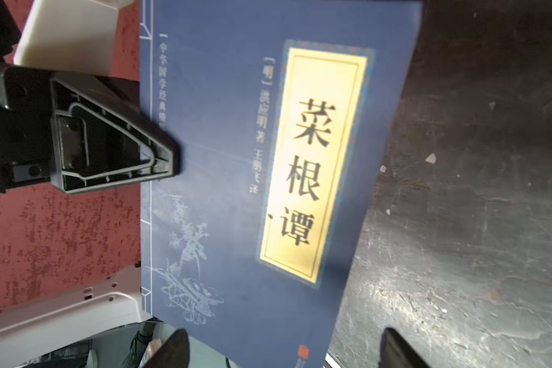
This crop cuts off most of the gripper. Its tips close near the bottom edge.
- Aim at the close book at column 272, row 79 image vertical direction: Up.
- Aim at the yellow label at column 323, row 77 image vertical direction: Up.
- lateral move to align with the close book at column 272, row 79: 4 millimetres left.
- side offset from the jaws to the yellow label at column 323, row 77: 15 millimetres right.
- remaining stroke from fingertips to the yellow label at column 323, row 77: 47 millimetres.
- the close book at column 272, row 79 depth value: 111 millimetres.
